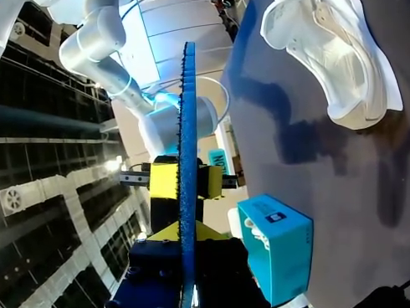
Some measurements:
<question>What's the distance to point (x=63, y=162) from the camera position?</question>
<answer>4.06 meters</answer>
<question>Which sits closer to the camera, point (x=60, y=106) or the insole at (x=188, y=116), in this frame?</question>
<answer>the insole at (x=188, y=116)</answer>
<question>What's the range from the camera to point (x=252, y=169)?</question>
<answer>0.87 meters</answer>
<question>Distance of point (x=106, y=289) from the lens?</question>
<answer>4.08 meters</answer>
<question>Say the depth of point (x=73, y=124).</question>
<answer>4.53 meters</answer>
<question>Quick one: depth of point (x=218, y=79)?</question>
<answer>2.13 meters</answer>
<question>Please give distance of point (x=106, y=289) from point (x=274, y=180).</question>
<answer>6.79 meters</answer>
